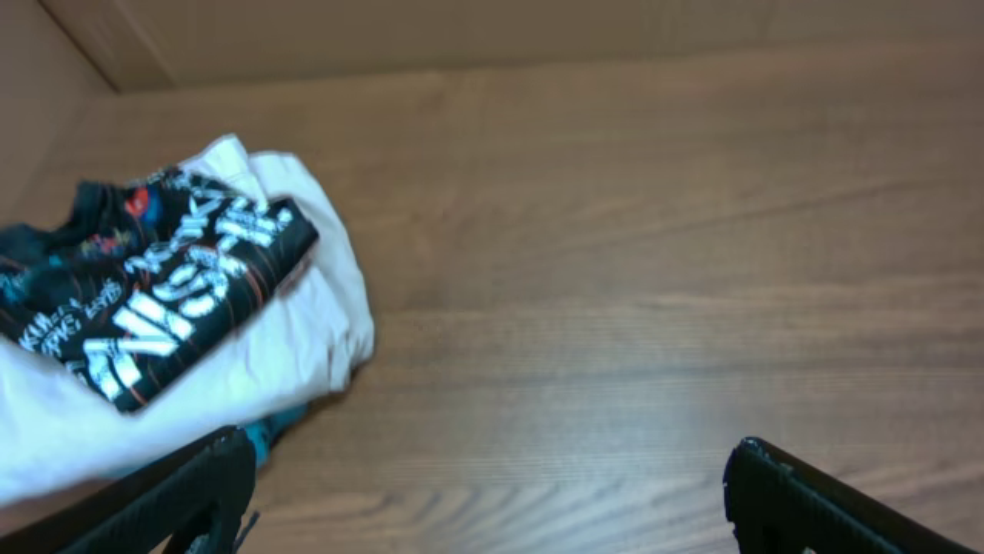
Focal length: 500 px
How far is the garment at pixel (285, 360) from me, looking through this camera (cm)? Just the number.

37.6

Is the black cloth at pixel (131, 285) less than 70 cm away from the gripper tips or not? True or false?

true

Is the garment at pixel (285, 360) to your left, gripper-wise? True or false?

true

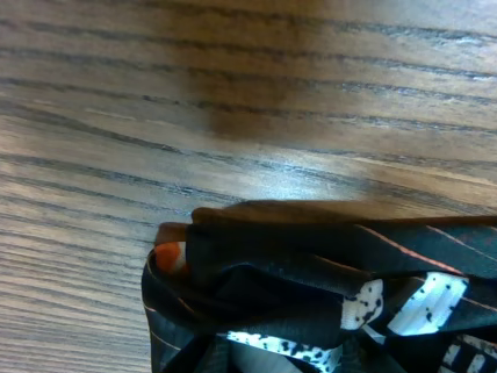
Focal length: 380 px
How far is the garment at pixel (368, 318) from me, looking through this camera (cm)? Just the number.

8.6

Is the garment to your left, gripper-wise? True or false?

false

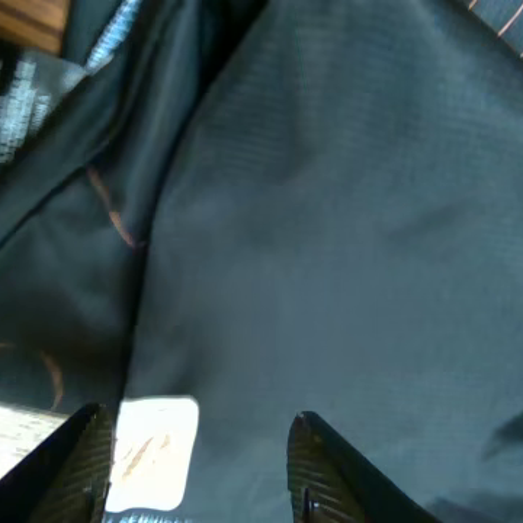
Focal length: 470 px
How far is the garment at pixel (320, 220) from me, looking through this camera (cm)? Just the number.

12.9

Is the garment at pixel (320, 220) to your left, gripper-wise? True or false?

false

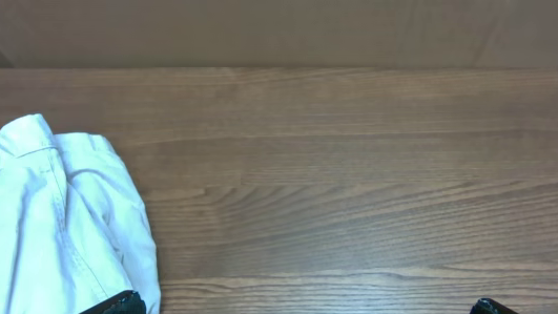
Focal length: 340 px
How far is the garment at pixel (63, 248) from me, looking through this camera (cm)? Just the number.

31.0

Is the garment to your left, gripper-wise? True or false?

true

